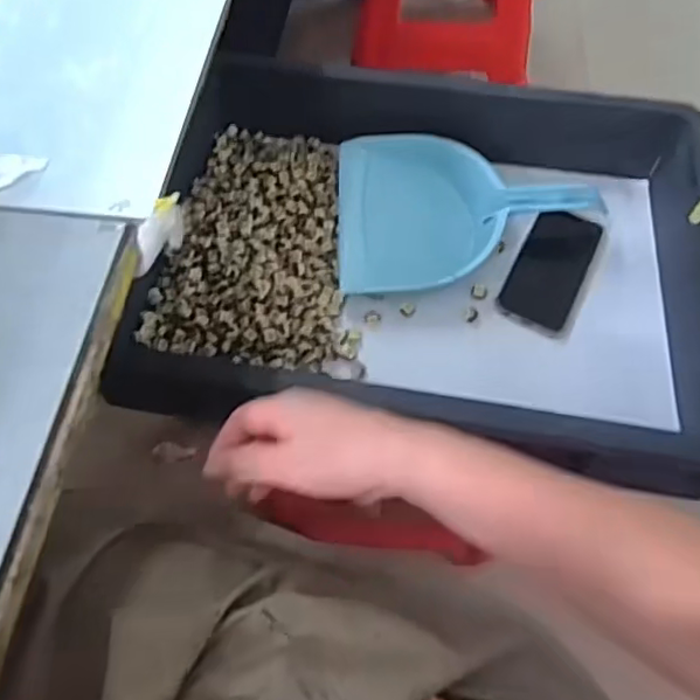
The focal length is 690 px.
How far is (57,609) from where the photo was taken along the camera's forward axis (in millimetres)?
416

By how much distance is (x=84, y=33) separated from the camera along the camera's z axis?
49.3cm

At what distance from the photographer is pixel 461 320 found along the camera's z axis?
2.439 ft

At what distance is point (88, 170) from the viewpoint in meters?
0.441

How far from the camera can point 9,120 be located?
456 millimetres

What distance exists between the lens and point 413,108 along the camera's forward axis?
101.9 cm

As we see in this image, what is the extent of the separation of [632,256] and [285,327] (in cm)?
39.8

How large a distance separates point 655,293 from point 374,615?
0.496 meters

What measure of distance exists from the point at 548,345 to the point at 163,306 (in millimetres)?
403

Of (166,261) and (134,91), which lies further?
(166,261)

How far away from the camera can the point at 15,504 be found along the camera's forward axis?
0.352 m

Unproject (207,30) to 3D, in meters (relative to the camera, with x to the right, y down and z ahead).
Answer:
(-0.111, -0.249, 0.500)

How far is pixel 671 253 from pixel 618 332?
5.05 inches

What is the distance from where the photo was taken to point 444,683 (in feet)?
1.390

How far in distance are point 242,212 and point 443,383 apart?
0.288 metres

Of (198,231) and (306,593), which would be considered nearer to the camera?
(306,593)

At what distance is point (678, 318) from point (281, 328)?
0.420 m

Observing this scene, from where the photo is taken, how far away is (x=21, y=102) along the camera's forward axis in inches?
18.26

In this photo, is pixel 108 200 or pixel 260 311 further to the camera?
pixel 260 311

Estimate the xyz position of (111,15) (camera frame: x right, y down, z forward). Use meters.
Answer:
(-0.189, -0.264, 0.503)

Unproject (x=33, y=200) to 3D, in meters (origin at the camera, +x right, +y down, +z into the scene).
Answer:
(-0.203, -0.098, 0.429)
